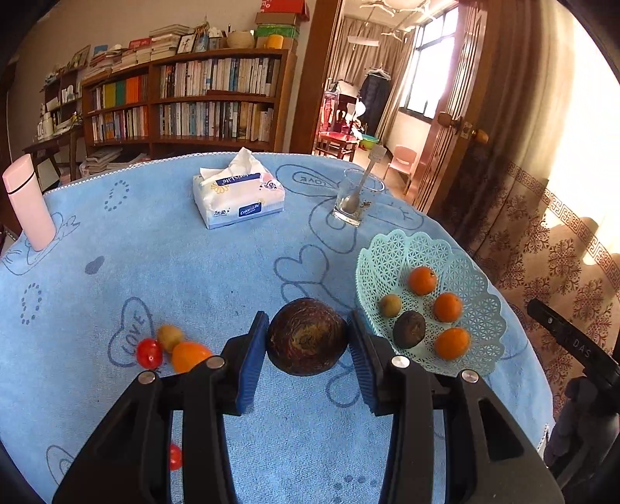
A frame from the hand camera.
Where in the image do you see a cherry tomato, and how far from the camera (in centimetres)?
x=149, y=353, 16 centimetres
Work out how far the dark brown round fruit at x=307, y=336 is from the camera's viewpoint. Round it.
Estimated at 10 centimetres.
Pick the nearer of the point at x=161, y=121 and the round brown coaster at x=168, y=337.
This image doesn't seem to have a round brown coaster in it.
